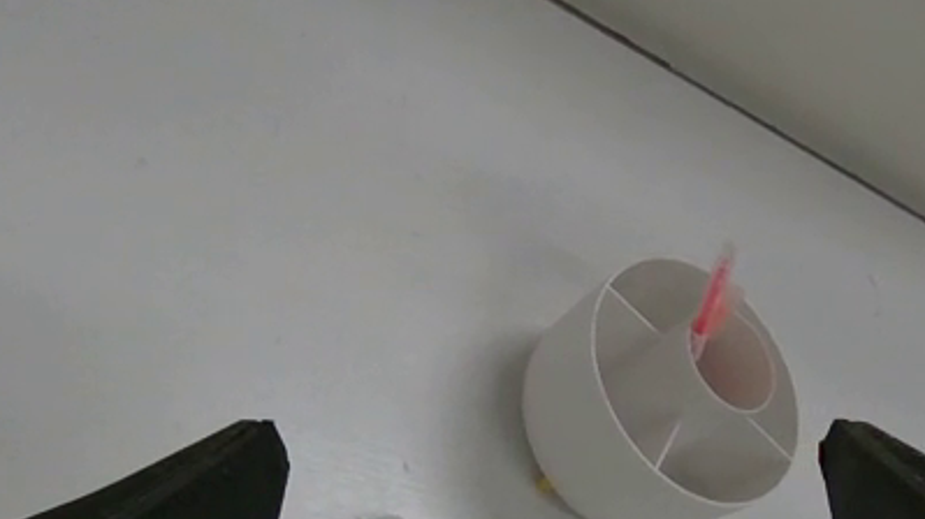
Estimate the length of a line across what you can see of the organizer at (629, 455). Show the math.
Real span ≈ 13.4 cm
Opposite edges: (599, 288), (714, 518)
Apparent span = √((714 - 599)² + (518 - 288)²) = 257 px
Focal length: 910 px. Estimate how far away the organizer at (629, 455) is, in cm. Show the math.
Depth = focal length × real span / apparent span = 910 × 13.4 / 257 = 47.4 cm
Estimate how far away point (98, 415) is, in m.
0.40
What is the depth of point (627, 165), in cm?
69.1
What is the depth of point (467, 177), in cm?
59.1
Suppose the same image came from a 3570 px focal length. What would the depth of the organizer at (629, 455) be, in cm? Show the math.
Depth = focal length × real span / apparent span = 3570 × 13.4 / 257 = 186.1 cm
